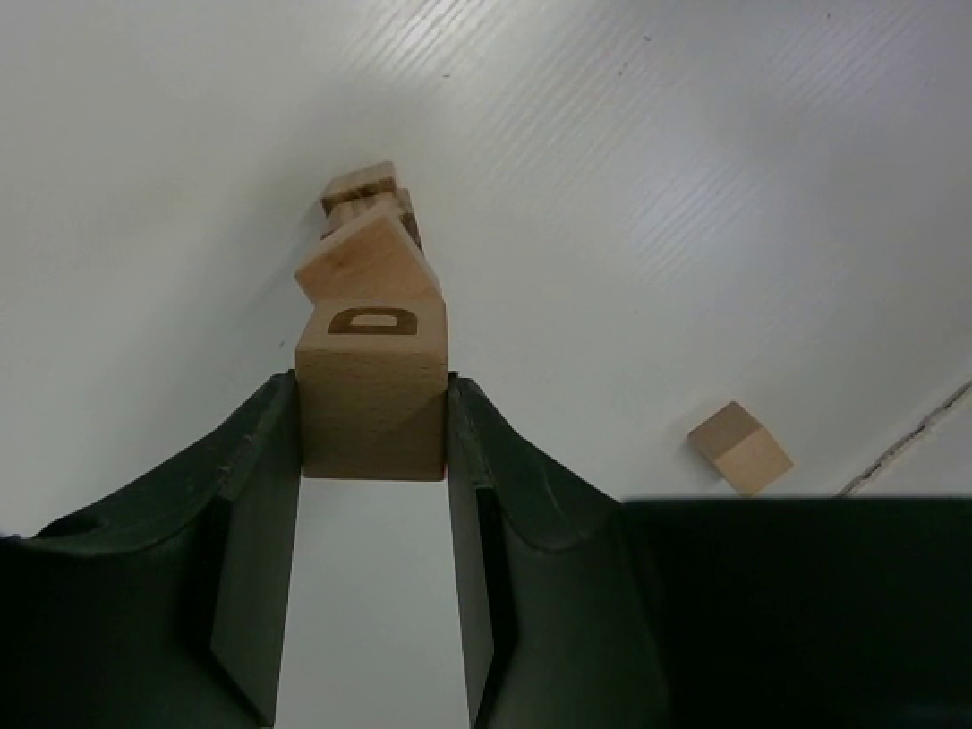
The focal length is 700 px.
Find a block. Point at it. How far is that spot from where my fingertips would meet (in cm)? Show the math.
Where the fingertips would meet: pixel (373, 387), depth ≈ 14.9 cm
Block: pixel (369, 353), depth ≈ 13.7 cm
Forward = object depth - fingertip depth = 13.7 - 14.9 = -1.2 cm
Right of the fingertips ≈ 0.0 cm
Down from the fingertips ≈ -0.8 cm
Distance = sqrt(forward^2 + right^2 + down^2) = sqrt((-1.2)^2 + 0.0^2 + (-0.8)^2) = 1.4 cm
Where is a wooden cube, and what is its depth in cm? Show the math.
Pixel: (369, 258)
Edge pixels: (313, 300), (416, 246)
Size in pixels = sqrt((416 - 313)^2 + (300 - 246)^2) = 116 px
Physical size ≈ 3.1 cm
Depth = focal length * physical size / size in pixels = 700 * 3.1 / 116 = 18.7 cm
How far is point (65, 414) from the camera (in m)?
0.354
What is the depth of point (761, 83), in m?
0.317
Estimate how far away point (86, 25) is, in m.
0.302
